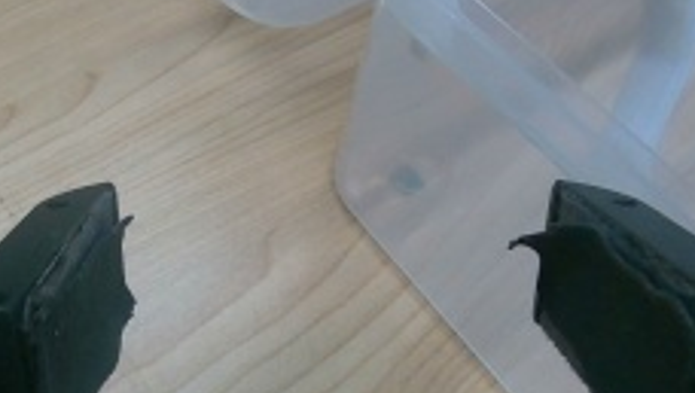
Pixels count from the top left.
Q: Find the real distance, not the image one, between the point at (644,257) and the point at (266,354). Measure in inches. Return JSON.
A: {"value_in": 5.6}
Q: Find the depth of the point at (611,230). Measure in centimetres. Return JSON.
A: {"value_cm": 9.3}
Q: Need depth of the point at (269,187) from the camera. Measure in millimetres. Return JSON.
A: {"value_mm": 240}
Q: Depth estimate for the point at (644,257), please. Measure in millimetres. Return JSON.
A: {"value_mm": 85}
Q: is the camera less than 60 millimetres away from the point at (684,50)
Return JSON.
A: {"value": false}
